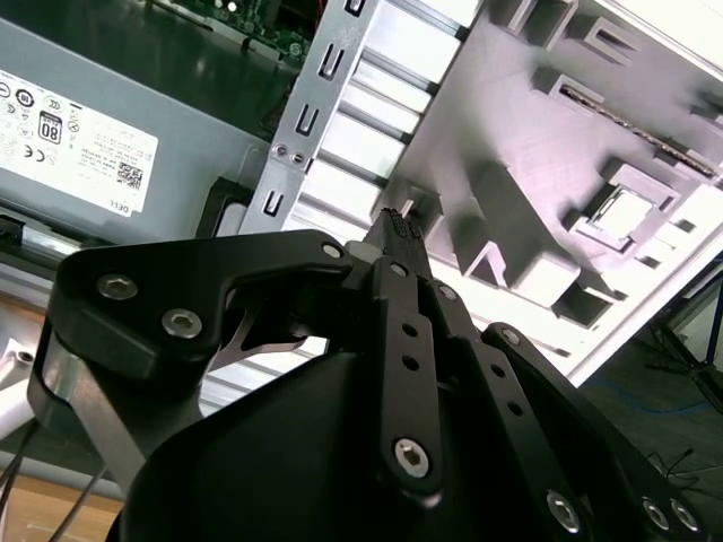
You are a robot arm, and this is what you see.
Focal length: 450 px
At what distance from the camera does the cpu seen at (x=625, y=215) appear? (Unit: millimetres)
About 346 millimetres

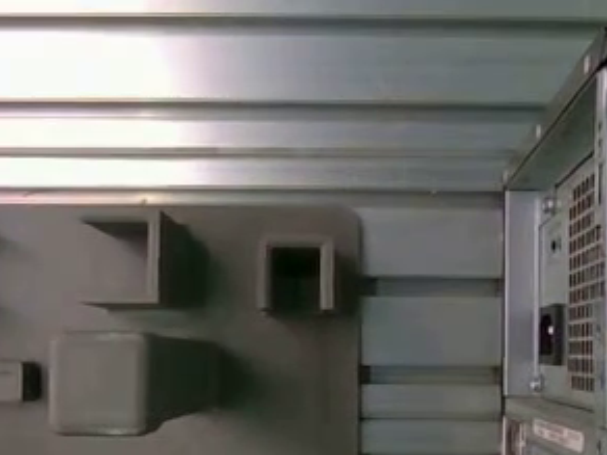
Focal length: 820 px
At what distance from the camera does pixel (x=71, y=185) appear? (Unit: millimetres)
About 391 millimetres

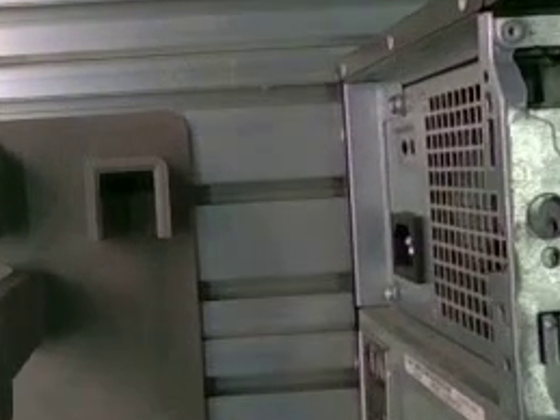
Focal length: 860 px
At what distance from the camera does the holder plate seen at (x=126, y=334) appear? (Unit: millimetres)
About 351 millimetres

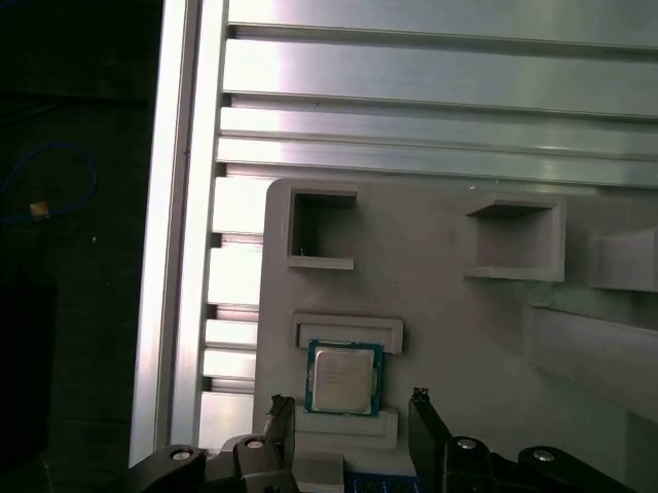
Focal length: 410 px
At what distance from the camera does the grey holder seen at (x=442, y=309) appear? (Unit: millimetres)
About 218 millimetres

